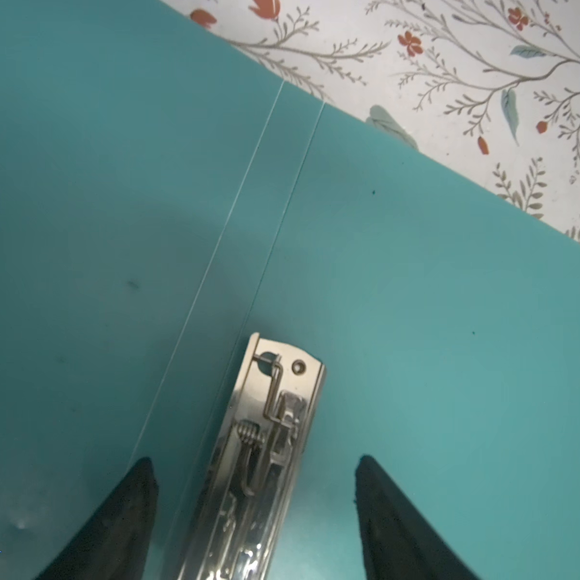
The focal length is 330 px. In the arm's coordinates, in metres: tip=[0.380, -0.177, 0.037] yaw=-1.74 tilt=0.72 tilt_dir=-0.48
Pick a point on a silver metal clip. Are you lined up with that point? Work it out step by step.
Silver metal clip: pixel (252, 472)
Spot straight below the gripper: (239, 463)
Error right in the picture ≈ 0.004 m
Error up in the picture ≈ -0.002 m
Picture right, in the arm's axes = (cos(yaw), sin(yaw)) = (cos(-1.74), sin(-1.74)) = (-0.168, -0.986)
Picture up, in the arm's axes = (-sin(yaw), cos(yaw)) = (0.986, -0.168)
Move = error right × picture right + error up × picture up = 0.004 × (-0.168, -0.986) + (-0.002) × (0.986, -0.168) = (-0.003, -0.004) m
Target = tip + move = (0.380, -0.177) + (-0.003, -0.004) = (0.377, -0.181) m
Length of the move = √((-0.003)² + (-0.004)²) = 0.005 m
Lined up (within 0.02 m)? 0.005 < 0.02, so yes
